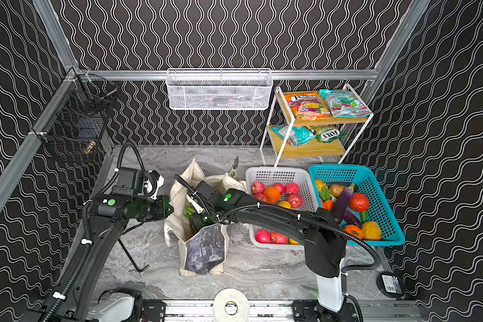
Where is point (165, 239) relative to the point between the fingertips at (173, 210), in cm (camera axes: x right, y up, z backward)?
-1.8, -7.9, 4.4
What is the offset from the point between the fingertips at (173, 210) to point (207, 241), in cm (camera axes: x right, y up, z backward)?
10.7, -9.3, 2.7
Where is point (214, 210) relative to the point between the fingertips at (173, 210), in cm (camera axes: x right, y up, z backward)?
12.7, 2.1, 13.3
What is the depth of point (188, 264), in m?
0.756
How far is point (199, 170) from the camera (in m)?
0.814
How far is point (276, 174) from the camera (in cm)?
102.2
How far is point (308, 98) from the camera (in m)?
0.878
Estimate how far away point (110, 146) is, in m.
1.246
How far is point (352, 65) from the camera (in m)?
0.941
